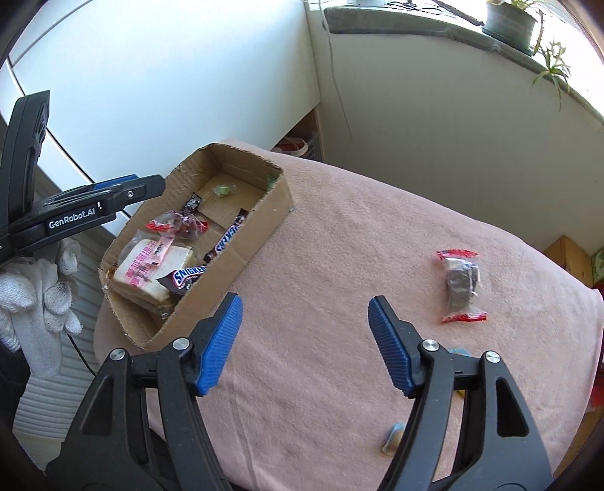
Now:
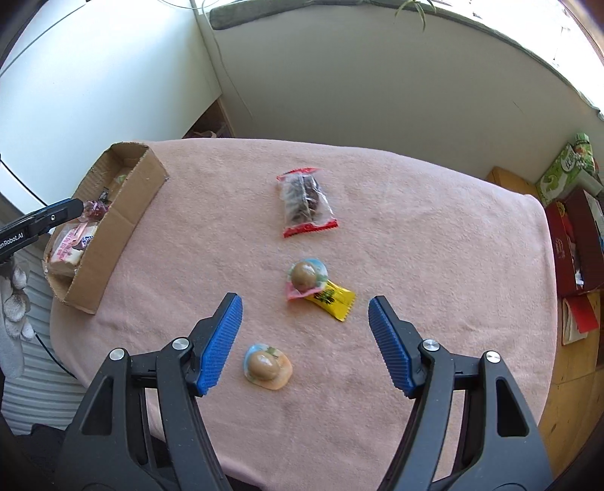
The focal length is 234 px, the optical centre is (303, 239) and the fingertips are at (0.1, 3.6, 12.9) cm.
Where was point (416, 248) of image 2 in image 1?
[527, 342]
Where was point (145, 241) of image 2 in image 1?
[264, 288]
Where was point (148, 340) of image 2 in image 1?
[268, 409]
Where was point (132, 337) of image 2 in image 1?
[241, 400]
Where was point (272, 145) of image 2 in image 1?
[424, 205]
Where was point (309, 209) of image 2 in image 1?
[470, 301]
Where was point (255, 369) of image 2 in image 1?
[393, 444]
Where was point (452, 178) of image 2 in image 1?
[558, 275]
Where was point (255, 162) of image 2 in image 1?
[409, 224]
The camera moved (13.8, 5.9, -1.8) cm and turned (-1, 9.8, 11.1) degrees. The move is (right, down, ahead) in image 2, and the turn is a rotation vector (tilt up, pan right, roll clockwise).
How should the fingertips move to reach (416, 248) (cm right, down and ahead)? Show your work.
In image 1: (527, 342)
Lens distortion: too large to triangulate
Depth by eye ≈ 21.7 cm
Right of the camera ≈ 11.5 cm
Down from the camera ≈ 1.0 cm
From the fingertips = (right, down, depth) − fingertips = (11.5, 1.0, 21.7) − (0.1, 3.6, 12.9) = (11.4, -2.6, 8.8) cm
Between the fingers? no
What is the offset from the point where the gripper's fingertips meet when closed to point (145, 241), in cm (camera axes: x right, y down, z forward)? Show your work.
In image 1: (264, 288)
Lens distortion: too large to triangulate
Depth by eye ≈ 26.2 cm
Right of the camera ≈ -21.2 cm
Down from the camera ≈ 0.3 cm
From the fingertips = (right, down, depth) − fingertips = (-21.2, 0.3, 26.2) − (0.1, 3.6, 12.9) = (-21.3, -3.3, 13.3) cm
Between the fingers? no
